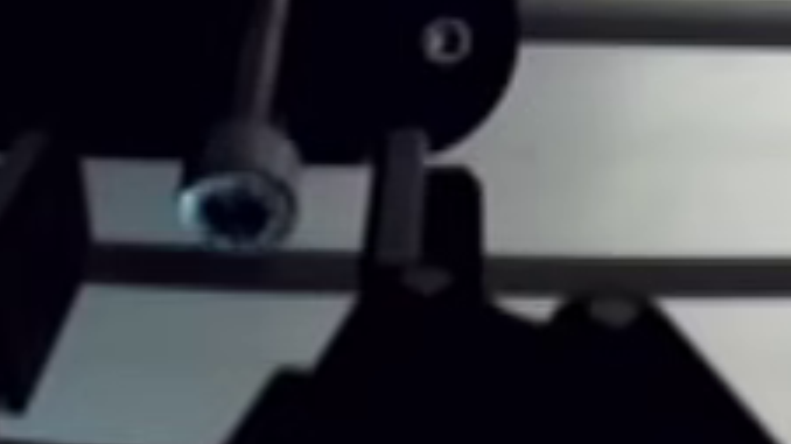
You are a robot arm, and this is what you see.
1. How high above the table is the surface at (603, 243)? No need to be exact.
0 cm.
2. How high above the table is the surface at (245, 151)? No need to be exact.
5 cm.
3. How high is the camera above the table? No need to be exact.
20 cm.
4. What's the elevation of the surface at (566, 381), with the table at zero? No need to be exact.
10 cm.
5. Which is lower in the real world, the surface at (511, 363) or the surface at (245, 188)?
The surface at (245, 188).
